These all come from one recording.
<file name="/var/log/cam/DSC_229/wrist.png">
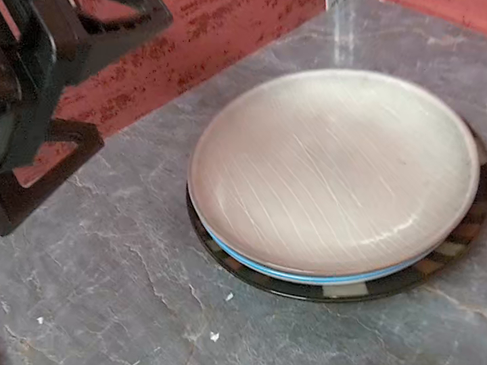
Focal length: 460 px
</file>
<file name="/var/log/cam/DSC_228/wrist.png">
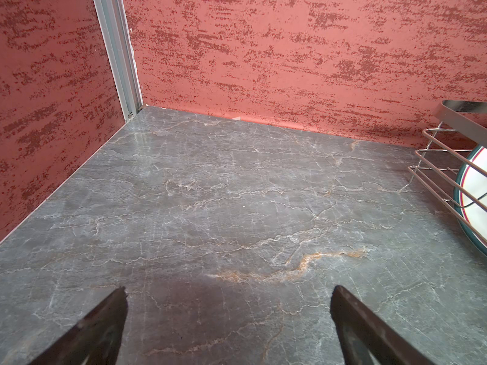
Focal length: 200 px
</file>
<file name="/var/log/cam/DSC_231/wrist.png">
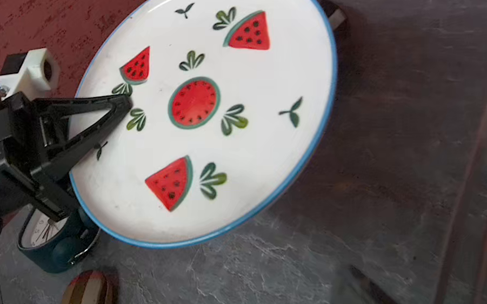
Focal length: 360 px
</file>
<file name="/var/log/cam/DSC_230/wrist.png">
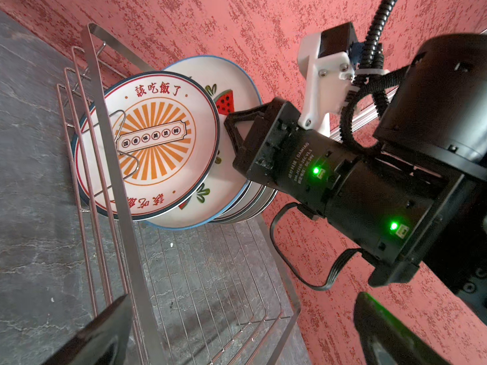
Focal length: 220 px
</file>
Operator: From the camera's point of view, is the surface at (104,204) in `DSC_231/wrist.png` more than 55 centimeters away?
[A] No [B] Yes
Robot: [A] No
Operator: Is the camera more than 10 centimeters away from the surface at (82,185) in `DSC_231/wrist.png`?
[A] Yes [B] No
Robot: [A] Yes
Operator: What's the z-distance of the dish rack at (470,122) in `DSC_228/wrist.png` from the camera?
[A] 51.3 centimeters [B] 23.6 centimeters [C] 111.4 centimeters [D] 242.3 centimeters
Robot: [B] 23.6 centimeters
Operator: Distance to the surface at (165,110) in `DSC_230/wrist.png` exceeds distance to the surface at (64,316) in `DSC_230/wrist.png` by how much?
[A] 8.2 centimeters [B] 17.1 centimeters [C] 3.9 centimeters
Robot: [A] 8.2 centimeters
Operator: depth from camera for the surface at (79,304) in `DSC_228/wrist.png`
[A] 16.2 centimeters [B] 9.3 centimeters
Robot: [A] 16.2 centimeters
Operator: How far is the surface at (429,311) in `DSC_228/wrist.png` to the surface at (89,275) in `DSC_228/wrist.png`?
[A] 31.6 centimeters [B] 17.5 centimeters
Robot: [A] 31.6 centimeters
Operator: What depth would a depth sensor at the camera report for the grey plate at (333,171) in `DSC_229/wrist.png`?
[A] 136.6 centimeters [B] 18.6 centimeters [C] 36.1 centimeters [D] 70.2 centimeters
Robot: [C] 36.1 centimeters
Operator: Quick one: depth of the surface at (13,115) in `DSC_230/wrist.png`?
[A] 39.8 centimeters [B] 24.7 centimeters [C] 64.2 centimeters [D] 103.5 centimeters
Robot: [B] 24.7 centimeters
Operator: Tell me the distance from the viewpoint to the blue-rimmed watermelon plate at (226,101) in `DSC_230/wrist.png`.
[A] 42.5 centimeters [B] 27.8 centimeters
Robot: [B] 27.8 centimeters
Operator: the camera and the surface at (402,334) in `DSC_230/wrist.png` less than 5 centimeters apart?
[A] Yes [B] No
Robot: [B] No
